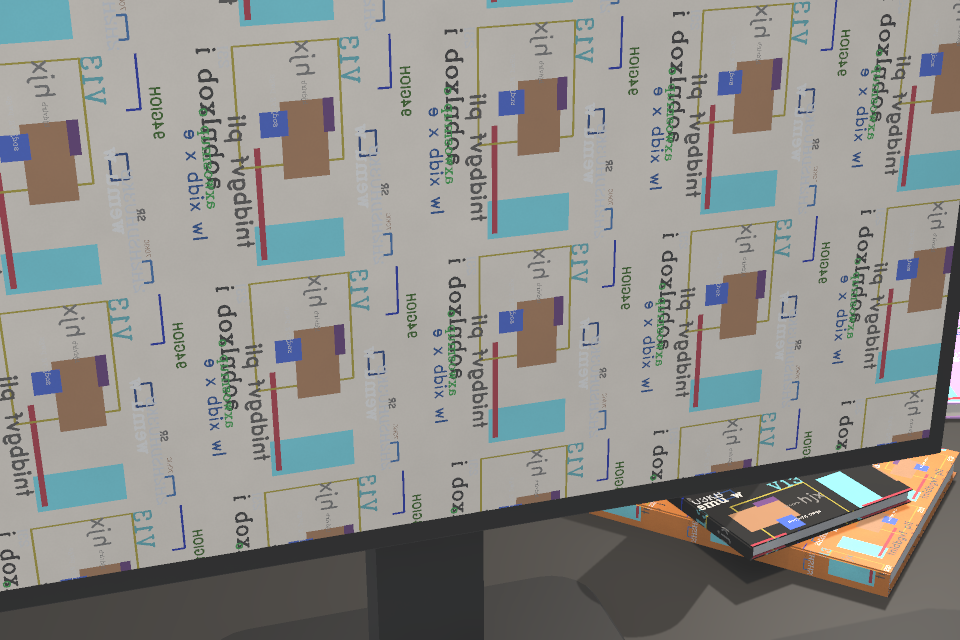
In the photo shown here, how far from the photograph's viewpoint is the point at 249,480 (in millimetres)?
689

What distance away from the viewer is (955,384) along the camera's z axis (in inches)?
42.75

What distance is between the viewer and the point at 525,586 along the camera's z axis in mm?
860

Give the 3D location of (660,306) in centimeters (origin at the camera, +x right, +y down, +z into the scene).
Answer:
(8.6, -0.6, 71.8)

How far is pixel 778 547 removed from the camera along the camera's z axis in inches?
34.73

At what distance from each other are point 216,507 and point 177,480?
0.077ft

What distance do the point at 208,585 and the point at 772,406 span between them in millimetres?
347

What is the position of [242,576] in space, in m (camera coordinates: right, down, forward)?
(-0.140, 0.151, 0.889)

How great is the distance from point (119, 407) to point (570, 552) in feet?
1.135

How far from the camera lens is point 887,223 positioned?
0.738 metres

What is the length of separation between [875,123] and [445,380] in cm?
23.7

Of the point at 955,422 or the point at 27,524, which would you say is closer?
the point at 27,524

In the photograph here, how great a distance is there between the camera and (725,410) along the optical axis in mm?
753

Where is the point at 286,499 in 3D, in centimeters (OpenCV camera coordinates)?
(-9.0, 8.3, 69.8)

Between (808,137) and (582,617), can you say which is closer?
(808,137)

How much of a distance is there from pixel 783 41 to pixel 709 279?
0.116m

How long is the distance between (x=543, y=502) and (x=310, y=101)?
0.778 feet

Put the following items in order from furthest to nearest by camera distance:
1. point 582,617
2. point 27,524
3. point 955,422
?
1. point 955,422
2. point 582,617
3. point 27,524

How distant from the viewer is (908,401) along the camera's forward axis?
78.5 centimetres

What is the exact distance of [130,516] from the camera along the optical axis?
0.678 meters

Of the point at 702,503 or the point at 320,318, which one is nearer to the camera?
the point at 320,318

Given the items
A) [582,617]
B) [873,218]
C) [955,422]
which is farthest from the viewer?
[955,422]

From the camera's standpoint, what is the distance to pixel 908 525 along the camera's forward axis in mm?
905
